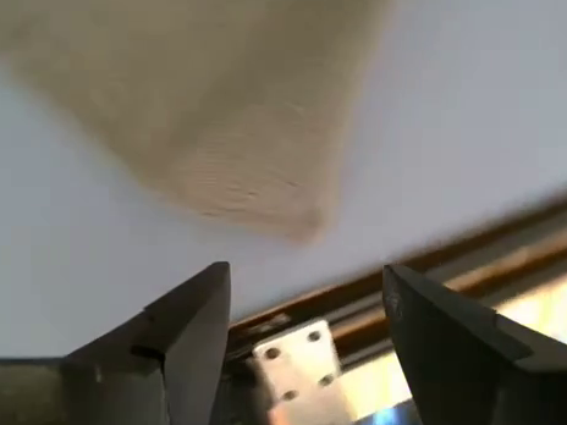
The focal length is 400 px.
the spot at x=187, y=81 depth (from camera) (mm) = 206
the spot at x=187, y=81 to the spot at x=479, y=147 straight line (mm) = 229
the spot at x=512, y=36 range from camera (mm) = 274
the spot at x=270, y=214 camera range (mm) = 267
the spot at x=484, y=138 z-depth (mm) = 309
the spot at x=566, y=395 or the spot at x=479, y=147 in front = spot at x=566, y=395
